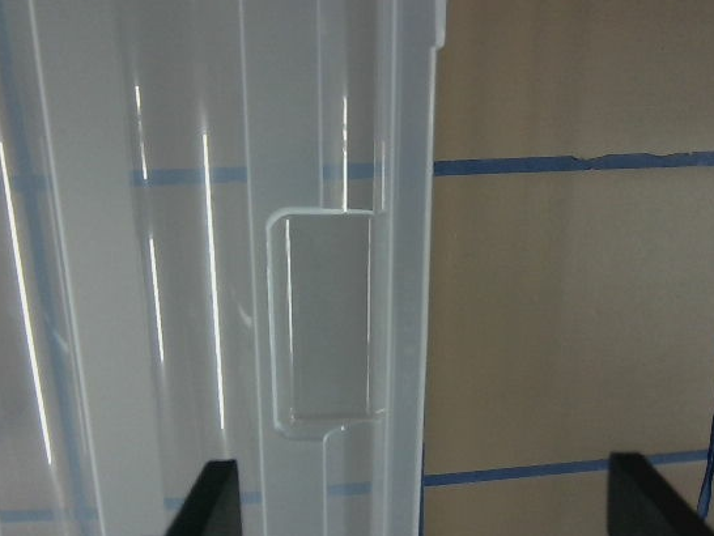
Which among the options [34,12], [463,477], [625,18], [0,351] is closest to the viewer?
[34,12]

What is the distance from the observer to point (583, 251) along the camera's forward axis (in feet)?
1.384

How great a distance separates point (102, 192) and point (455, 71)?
0.763 ft

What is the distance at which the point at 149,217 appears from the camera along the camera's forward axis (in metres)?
0.388

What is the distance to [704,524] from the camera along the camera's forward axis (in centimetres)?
11.2

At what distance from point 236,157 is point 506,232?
186mm

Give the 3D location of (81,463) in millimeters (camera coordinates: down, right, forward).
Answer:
(138, -194, 438)

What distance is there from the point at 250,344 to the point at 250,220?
88 millimetres

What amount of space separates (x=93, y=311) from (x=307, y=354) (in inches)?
5.66

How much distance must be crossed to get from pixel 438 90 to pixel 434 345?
0.176m

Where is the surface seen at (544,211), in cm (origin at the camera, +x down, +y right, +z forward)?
(-3.9, 12.8, 41.0)

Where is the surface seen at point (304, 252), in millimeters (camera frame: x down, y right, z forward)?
(-10, -35, 405)

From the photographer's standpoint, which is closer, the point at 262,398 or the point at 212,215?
the point at 212,215

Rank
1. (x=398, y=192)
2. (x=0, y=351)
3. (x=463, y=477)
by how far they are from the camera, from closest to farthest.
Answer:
(x=398, y=192), (x=0, y=351), (x=463, y=477)

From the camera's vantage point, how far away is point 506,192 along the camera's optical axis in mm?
404

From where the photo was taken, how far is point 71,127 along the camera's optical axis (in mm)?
367

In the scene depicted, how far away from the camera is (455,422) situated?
1.495ft

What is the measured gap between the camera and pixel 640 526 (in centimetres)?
12.8

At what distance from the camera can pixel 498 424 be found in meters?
0.459

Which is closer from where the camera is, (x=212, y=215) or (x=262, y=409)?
(x=212, y=215)

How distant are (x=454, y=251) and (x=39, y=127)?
27.0 cm

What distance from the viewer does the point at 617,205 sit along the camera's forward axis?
41.4cm
